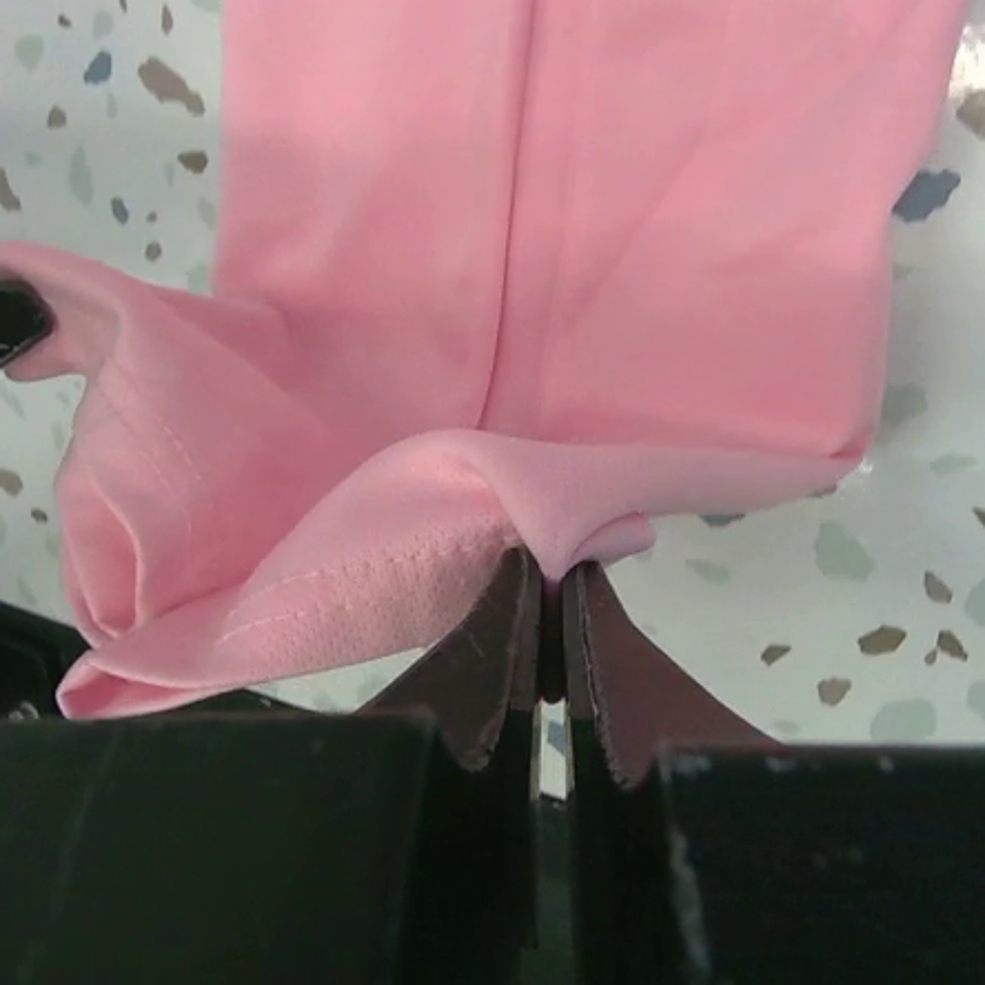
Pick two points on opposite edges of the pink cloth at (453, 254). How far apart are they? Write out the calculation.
True span ≈ 21.9 cm
Edge pixels: (34, 353), (928, 143)
Span in pixels = √((928 - 34)² + (353 - 143)²) = 918 px
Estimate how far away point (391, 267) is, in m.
0.28
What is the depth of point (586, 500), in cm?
14.0
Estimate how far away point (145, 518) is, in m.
0.17
